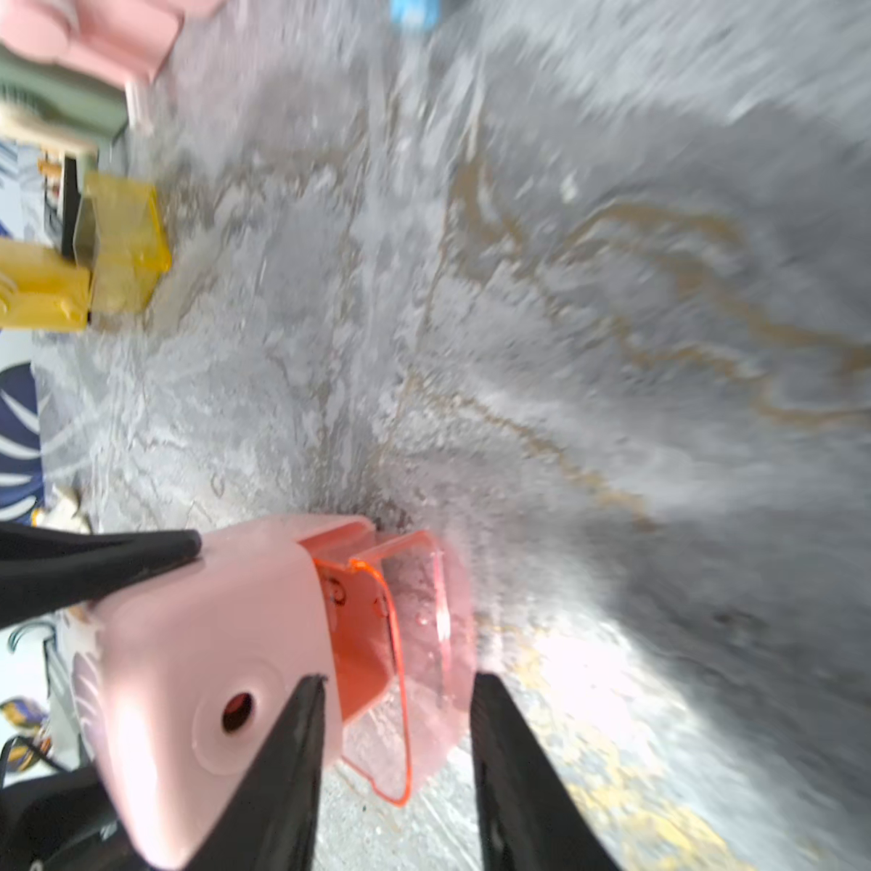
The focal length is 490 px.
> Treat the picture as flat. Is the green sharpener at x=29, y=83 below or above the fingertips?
above
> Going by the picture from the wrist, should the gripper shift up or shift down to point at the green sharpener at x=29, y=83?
up
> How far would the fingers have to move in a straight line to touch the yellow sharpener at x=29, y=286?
381 millimetres
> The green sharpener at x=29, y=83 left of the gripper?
yep
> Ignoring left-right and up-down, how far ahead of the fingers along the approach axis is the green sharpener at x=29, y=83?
232 millimetres
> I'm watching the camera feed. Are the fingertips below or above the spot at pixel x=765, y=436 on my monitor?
below
